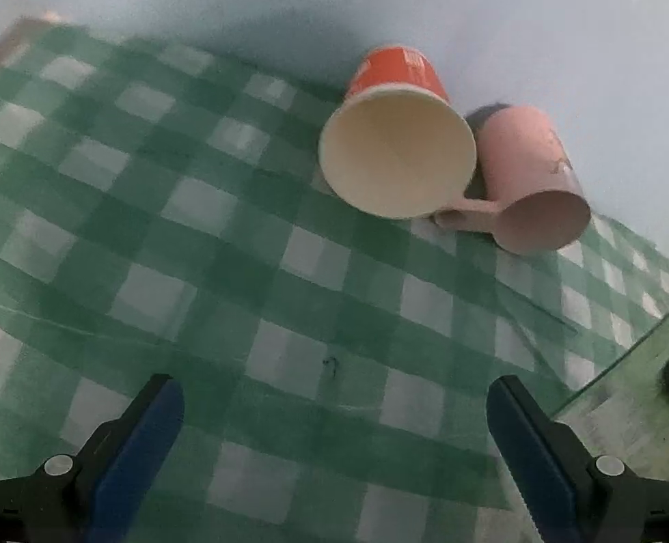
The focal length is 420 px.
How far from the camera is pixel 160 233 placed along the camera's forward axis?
207mm

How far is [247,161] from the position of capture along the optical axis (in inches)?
9.79

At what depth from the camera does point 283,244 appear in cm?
23.1

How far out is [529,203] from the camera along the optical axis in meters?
0.27

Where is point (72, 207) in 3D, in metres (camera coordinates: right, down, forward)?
(-0.141, -0.034, 0.193)

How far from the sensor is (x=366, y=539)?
0.561 ft

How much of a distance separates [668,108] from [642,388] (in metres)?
0.30

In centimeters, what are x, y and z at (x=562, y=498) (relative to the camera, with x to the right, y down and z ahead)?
(4.5, 4.6, 6.6)

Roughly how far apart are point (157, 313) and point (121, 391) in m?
0.04

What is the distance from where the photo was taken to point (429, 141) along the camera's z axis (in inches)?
8.72

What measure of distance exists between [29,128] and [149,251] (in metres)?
0.12

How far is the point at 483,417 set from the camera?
0.737 feet

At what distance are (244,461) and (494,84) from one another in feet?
1.02

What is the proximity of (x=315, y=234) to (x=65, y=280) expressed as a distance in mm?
140

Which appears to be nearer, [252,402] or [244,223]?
[252,402]

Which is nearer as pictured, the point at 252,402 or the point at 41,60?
the point at 252,402

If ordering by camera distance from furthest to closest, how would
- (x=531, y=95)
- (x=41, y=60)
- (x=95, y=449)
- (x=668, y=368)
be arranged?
1. (x=531, y=95)
2. (x=41, y=60)
3. (x=668, y=368)
4. (x=95, y=449)

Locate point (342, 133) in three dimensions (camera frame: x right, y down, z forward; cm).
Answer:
(0.5, -7.6, 22.2)

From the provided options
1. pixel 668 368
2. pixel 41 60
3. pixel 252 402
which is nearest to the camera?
pixel 668 368

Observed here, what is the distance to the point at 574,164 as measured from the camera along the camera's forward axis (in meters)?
0.35

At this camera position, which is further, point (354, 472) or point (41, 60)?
point (41, 60)

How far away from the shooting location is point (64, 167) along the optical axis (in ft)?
0.66

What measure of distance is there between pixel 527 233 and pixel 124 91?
305 mm
